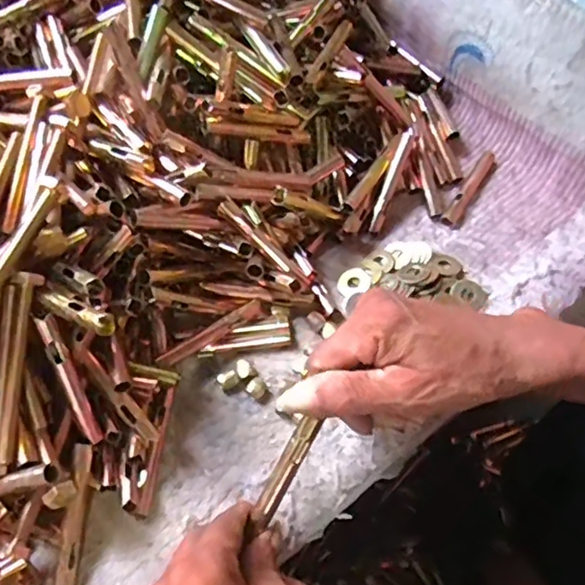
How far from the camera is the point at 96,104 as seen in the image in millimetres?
410

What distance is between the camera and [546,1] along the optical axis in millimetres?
446

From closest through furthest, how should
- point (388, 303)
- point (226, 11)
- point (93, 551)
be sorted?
1. point (388, 303)
2. point (93, 551)
3. point (226, 11)

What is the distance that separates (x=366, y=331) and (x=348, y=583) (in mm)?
508

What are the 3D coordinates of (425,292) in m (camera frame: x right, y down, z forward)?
(0.098, 0.000, 0.436)

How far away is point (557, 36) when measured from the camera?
44.6cm

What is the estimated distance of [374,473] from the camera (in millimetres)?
374

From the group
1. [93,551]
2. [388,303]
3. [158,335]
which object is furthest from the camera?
[158,335]

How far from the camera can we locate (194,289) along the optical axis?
430 millimetres

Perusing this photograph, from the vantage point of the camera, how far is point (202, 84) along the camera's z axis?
0.458m

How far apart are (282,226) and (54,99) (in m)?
0.178

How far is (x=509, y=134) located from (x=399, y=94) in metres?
0.101

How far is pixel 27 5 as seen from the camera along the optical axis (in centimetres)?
44.0

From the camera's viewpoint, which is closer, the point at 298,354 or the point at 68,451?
the point at 68,451

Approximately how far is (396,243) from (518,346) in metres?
0.171

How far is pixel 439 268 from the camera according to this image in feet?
1.484

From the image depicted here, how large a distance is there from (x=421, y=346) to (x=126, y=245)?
0.626 feet

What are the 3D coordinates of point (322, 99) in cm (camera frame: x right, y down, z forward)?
(2.4, -15.5, 47.5)

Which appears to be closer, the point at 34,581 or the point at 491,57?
the point at 34,581

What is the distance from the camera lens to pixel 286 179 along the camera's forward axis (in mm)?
439

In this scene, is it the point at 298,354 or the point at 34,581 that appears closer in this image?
the point at 34,581

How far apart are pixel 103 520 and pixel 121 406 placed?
0.070 meters

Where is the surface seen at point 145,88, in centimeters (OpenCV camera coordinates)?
(-10.4, -14.4, 41.8)
